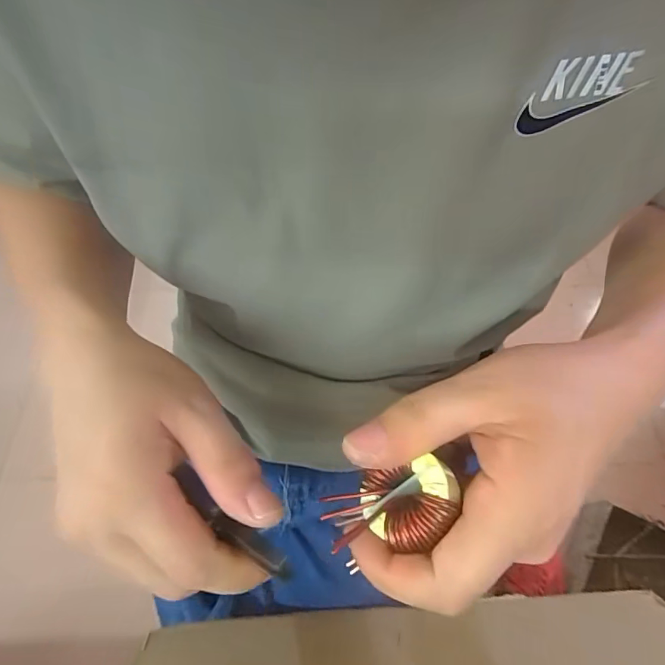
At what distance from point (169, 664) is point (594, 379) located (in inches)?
11.29

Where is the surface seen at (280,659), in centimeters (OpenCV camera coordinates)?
(-3.1, 19.6, 26.4)

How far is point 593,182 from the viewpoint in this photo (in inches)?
8.08

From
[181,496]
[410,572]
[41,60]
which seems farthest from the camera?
[41,60]

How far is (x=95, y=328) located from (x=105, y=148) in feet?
0.327

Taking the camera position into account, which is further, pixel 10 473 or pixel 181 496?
pixel 10 473

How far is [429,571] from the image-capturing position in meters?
0.156

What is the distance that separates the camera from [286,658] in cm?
26.6

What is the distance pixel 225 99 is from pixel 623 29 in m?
0.164

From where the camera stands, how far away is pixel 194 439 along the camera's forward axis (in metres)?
0.190

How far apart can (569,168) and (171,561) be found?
0.238 metres

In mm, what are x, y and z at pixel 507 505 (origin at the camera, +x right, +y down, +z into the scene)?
(62, 61, 156)

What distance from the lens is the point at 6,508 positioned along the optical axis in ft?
3.277

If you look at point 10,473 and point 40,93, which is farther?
point 10,473

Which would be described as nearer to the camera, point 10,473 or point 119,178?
point 119,178

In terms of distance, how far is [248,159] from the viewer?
232 millimetres

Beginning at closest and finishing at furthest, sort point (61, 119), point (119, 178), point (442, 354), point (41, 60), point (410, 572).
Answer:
point (410, 572), point (41, 60), point (61, 119), point (119, 178), point (442, 354)

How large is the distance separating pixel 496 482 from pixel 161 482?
131 mm

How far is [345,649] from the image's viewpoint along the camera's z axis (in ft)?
0.891

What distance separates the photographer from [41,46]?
20.0 centimetres

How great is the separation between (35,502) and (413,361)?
1181 mm

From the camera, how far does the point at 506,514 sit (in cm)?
15.5

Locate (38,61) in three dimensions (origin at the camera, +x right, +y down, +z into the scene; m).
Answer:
(-0.136, -0.125, 0.204)
